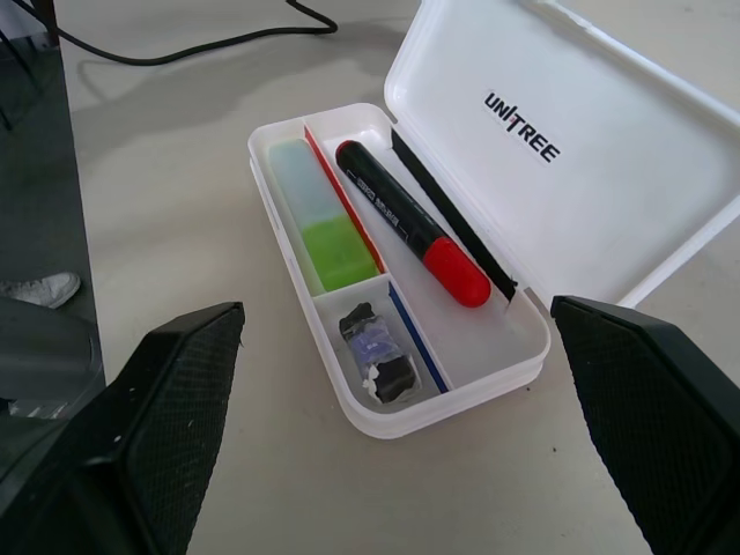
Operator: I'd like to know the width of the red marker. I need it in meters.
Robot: 0.017 m
